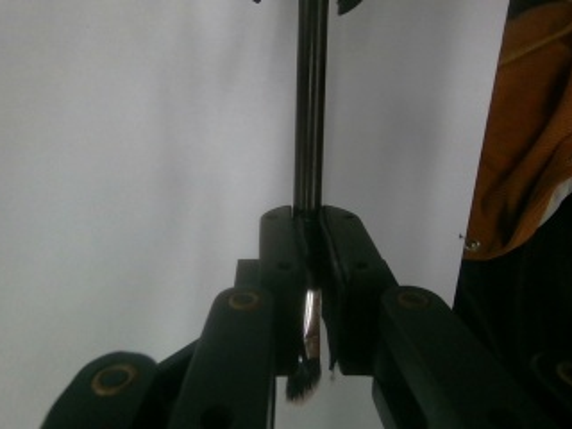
What's the distance from my viewpoint to pixel (58, 163)?
Answer:
5.9 in.
Determine the distance from pixel (50, 25) to pixel (120, 249).
Answer:
3.8 in.
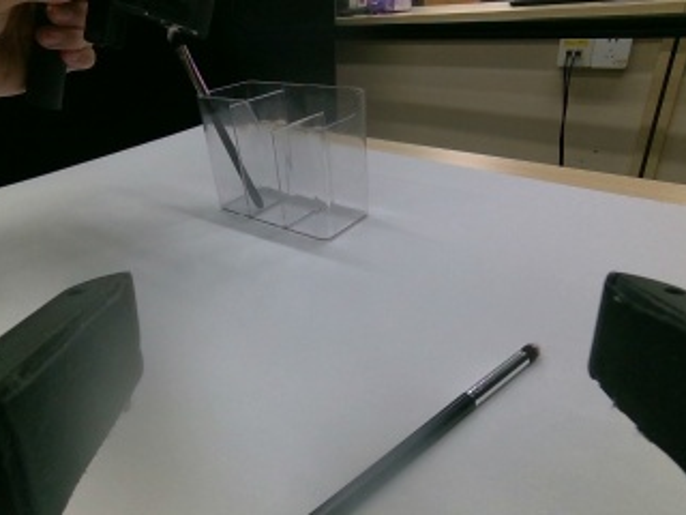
What's the distance from my viewpoint to the brush at (438, 421)?
Answer:
7.8 in.
Determine the distance from pixel (416, 389) to the brush at (438, 421).
Answer:
0.9 in.
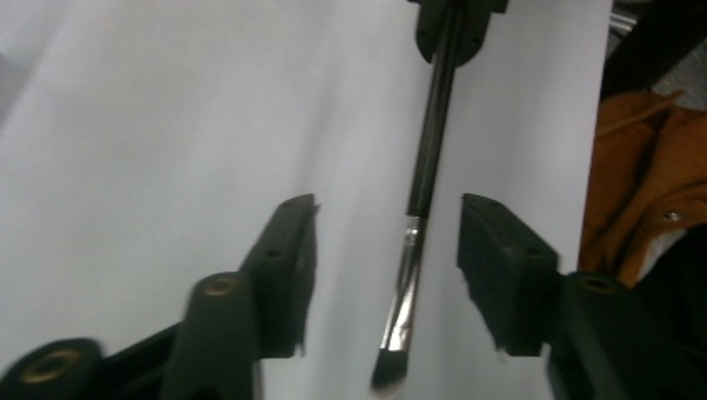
What's the distance from my viewpoint to the white table at (167, 125)?
Answer:
7.0 in.
Determine the distance from pixel (667, 134) to the slim makeup brush at (426, 179).
Answer:
8.8 in.
